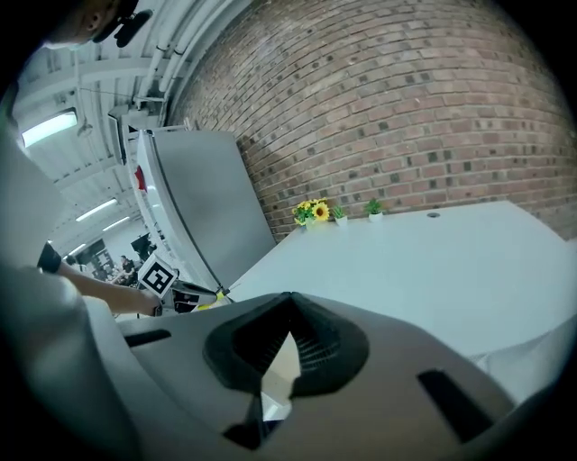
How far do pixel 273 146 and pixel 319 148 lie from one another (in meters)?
0.280

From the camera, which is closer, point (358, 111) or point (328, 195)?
point (358, 111)

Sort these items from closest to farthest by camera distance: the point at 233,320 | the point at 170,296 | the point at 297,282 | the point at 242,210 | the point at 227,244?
the point at 233,320
the point at 170,296
the point at 297,282
the point at 227,244
the point at 242,210

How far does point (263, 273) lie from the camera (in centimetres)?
50.2

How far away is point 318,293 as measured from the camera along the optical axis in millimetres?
321

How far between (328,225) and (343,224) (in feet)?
0.315

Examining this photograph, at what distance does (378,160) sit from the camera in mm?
501

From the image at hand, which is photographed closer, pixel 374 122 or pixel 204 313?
pixel 204 313

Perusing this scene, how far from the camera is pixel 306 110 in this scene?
0.540 meters

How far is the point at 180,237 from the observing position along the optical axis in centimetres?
48.3

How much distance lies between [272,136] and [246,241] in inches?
24.89

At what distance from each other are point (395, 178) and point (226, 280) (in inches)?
37.15

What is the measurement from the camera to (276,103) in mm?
584

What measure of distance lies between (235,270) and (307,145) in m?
0.761

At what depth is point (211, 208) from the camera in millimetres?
618

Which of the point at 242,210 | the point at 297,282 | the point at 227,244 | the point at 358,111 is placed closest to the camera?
the point at 297,282

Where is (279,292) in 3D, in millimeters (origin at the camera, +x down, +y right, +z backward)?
(188, -34, -376)

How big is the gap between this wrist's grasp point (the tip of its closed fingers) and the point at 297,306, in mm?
19

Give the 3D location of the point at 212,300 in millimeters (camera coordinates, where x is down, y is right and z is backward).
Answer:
(185, -200, -296)

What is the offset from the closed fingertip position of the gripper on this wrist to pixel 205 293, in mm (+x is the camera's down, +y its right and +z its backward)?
(117, -216, -195)

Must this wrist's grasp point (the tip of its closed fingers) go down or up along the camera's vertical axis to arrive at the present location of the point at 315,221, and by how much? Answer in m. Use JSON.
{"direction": "up", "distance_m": 0.083}

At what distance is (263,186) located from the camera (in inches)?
34.96

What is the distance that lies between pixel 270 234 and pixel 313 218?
0.403 m

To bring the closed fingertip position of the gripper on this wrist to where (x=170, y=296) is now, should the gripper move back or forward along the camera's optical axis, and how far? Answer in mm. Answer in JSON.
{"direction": "forward", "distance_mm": 110}

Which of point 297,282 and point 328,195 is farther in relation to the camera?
point 328,195

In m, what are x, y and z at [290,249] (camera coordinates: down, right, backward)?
(0.098, 0.001, -0.607)

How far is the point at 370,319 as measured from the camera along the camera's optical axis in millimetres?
62
